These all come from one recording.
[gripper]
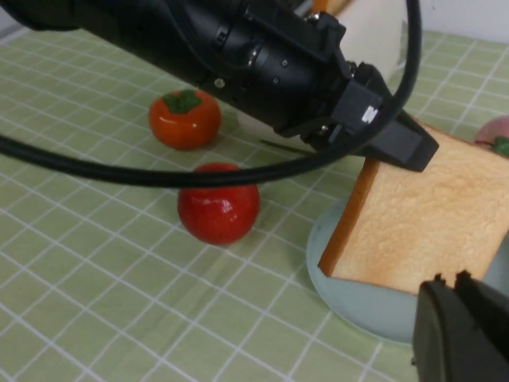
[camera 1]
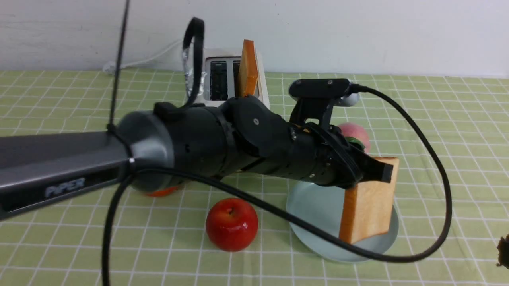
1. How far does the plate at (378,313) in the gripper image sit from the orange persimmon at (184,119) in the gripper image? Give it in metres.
0.317
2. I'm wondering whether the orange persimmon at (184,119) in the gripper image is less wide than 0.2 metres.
yes
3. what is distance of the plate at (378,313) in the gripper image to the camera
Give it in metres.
0.405
